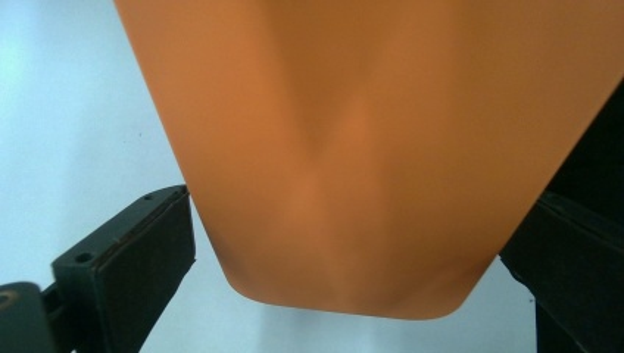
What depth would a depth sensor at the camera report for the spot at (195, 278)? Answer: 15.6 centimeters
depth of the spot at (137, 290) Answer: 7.1 centimeters
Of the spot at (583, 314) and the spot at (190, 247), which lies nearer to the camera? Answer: The spot at (583, 314)
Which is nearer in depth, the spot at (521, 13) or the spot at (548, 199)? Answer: The spot at (521, 13)
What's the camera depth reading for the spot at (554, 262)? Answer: 7.3 centimeters
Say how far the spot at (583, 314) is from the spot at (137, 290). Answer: 9.5 centimeters
